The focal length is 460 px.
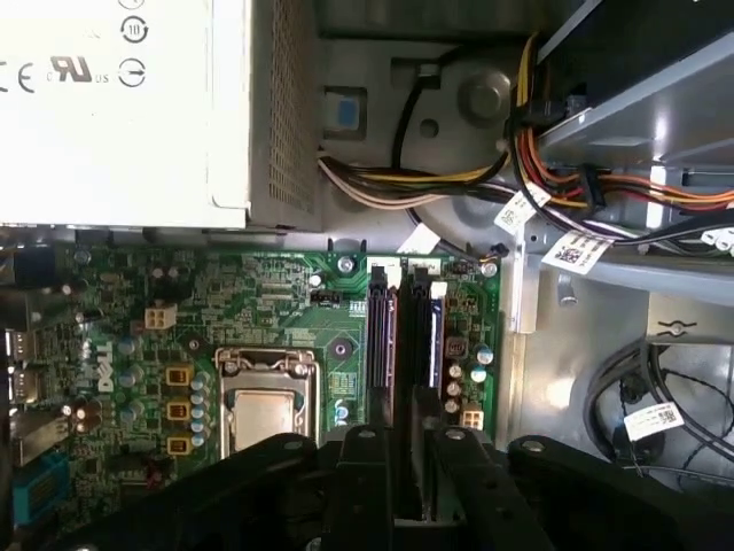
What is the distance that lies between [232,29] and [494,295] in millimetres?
183

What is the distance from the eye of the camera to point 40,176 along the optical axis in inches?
3.28

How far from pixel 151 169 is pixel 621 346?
9.98 inches

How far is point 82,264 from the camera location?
0.745 ft

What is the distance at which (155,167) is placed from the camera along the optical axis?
0.273ft

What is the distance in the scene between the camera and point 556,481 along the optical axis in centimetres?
9.7

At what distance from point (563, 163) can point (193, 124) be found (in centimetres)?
18.3

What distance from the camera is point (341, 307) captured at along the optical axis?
231 millimetres

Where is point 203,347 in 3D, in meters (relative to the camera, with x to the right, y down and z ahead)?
(-0.084, 0.034, 0.232)

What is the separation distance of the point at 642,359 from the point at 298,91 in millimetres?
208

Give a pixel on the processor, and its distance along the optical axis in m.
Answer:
(258, 419), 0.231 m

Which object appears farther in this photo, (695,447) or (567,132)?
(695,447)

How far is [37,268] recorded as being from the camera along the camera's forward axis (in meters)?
0.21

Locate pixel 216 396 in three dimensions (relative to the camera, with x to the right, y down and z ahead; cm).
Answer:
(-7.7, 5.9, 23.1)

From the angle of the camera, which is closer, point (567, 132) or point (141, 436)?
point (567, 132)

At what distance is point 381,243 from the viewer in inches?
9.30

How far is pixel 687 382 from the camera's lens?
25.2 centimetres
